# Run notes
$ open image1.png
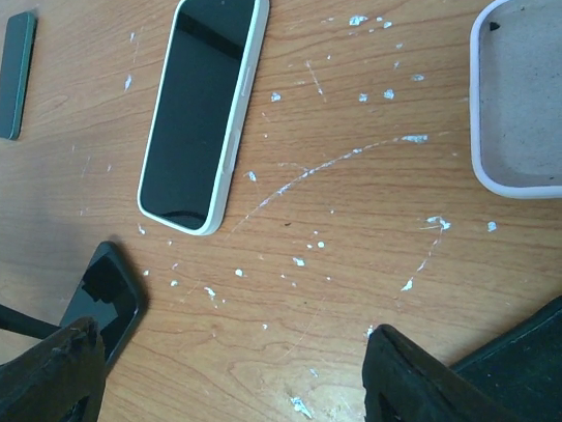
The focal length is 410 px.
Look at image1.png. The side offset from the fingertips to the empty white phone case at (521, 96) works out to 105 millimeters right.
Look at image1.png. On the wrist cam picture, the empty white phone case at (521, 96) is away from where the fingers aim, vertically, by 38 millimeters up.
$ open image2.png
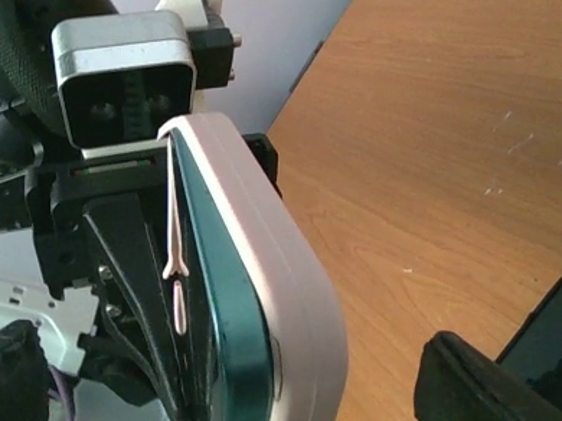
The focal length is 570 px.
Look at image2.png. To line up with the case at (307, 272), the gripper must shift right.
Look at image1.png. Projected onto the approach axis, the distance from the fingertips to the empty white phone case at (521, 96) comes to 80 millimeters.
